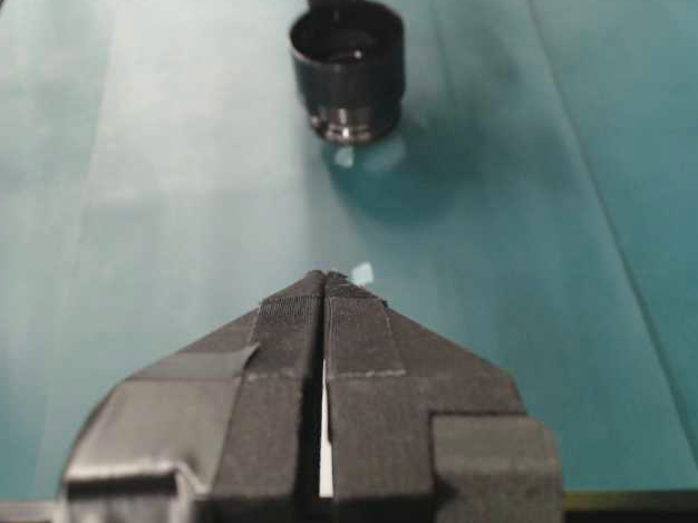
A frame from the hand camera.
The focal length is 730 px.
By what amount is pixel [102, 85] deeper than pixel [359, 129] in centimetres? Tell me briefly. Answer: 9 cm.
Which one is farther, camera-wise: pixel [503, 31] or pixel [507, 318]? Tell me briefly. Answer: That would be pixel [503, 31].
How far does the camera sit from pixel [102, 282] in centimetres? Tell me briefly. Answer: It's 45 cm away.
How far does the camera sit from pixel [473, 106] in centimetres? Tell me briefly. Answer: Maybe 49 cm.
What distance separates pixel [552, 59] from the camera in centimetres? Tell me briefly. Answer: 51 cm.
